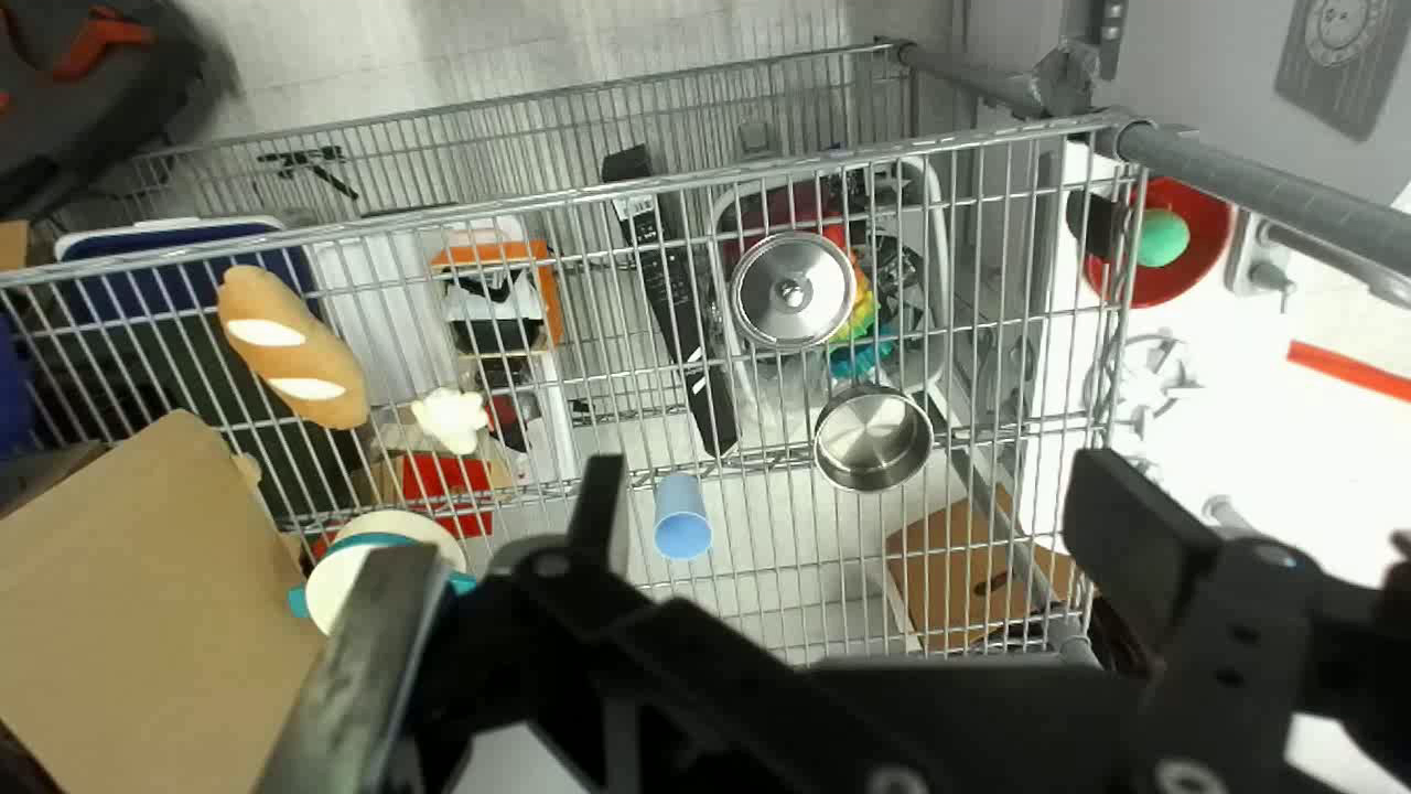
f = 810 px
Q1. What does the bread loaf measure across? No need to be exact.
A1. 2 in

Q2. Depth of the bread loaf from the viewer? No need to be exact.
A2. 23 in

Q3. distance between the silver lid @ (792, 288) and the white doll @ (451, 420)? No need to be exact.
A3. 11 in

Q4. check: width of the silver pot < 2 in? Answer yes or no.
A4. no

